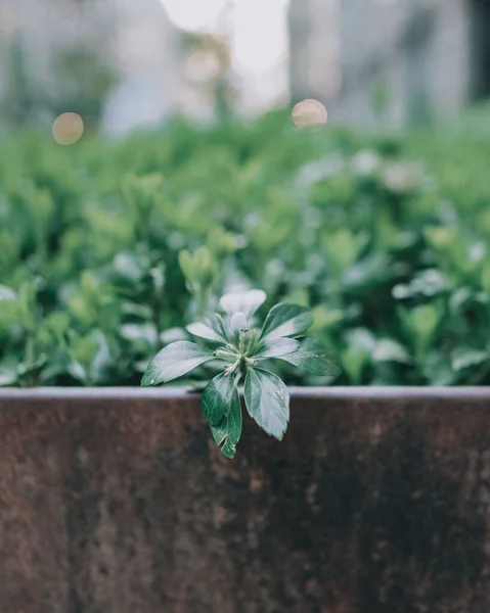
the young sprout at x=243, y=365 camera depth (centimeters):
59.6
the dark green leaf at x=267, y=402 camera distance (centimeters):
56.3
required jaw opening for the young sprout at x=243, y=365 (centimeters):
11.2
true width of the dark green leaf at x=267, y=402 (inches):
1.0
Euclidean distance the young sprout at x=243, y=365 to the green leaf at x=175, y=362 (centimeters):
4.7
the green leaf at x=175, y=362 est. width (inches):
0.8
